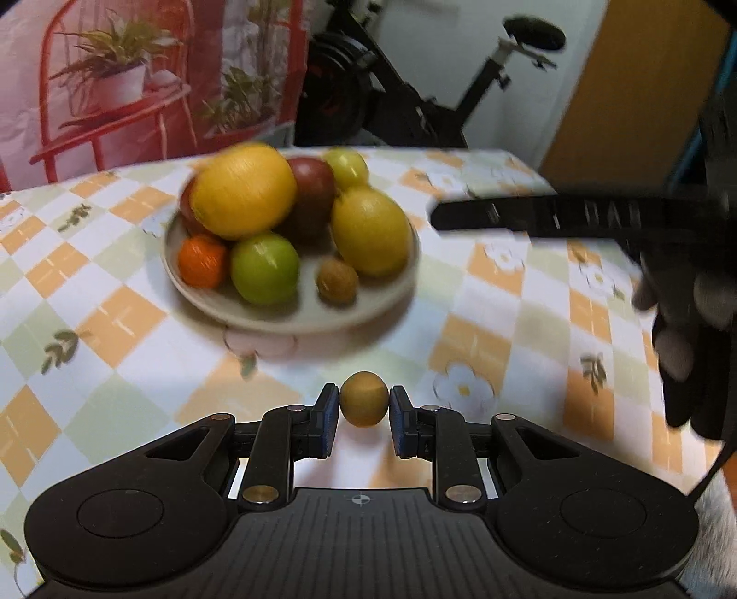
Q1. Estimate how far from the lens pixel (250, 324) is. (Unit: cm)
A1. approximately 19.5 cm

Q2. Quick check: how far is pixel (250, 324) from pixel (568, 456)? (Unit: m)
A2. approximately 0.173 m

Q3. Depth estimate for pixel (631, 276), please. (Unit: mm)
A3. approximately 362 mm

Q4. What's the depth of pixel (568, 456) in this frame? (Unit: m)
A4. approximately 0.071 m

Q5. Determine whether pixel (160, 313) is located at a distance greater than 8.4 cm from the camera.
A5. yes

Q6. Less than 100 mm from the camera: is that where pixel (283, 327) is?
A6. no

